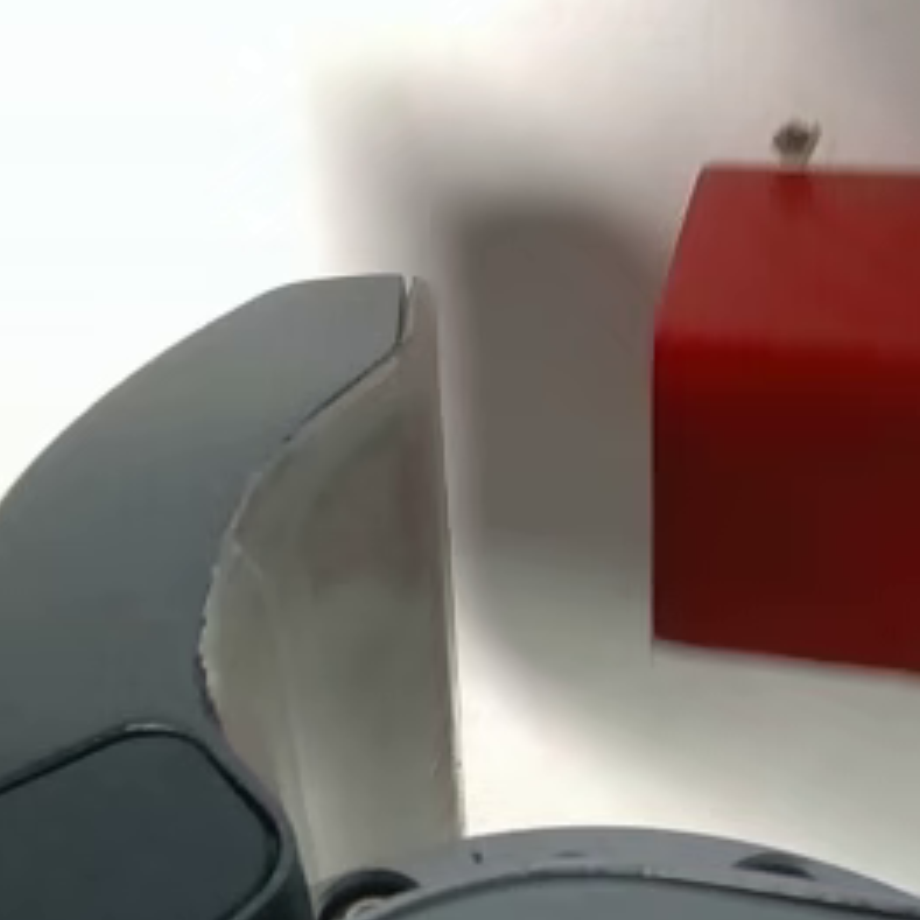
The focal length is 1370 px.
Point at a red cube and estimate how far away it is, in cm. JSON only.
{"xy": [876, 337], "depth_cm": 12.7}
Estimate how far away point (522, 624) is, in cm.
21.1
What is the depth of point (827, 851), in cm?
21.9
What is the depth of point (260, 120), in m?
0.176
